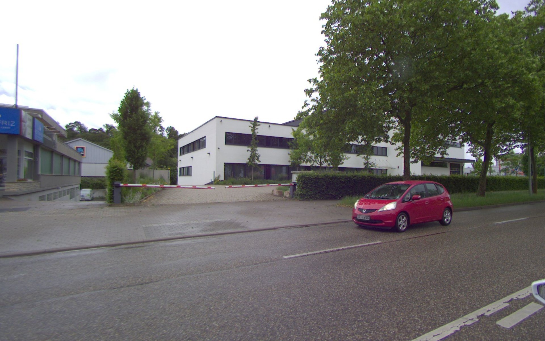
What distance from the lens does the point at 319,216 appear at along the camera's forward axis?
11405 millimetres

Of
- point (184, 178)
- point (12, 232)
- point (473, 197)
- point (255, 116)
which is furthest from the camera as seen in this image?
point (184, 178)

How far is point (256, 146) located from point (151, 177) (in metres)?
12.5

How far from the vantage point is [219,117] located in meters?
31.0

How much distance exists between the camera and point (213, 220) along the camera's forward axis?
978 cm

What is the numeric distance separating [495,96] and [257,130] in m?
24.4

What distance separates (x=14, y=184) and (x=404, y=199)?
70.6 feet

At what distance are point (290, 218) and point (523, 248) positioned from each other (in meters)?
6.57

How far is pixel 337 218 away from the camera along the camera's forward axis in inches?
423

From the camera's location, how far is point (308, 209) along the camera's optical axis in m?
12.9

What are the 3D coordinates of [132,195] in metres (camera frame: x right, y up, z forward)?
(-7.06, -1.10, 13.90)

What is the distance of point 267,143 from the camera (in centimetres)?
3425

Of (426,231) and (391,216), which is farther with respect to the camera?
(391,216)

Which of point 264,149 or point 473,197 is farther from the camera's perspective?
point 264,149

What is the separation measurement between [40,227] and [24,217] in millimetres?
2293

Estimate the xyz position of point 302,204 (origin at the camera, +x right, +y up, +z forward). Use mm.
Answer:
(1479, -1600, 14730)

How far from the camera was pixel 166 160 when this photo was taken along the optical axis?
2854 inches

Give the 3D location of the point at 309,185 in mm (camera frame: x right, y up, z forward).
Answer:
(2219, -813, 17816)

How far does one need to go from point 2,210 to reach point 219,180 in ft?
61.5

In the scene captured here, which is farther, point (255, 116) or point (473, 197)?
point (255, 116)

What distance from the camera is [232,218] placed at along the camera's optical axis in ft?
33.5

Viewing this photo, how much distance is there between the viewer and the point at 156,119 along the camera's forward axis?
78.2 ft

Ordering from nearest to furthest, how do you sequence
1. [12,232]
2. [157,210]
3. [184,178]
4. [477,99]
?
[12,232]
[157,210]
[477,99]
[184,178]
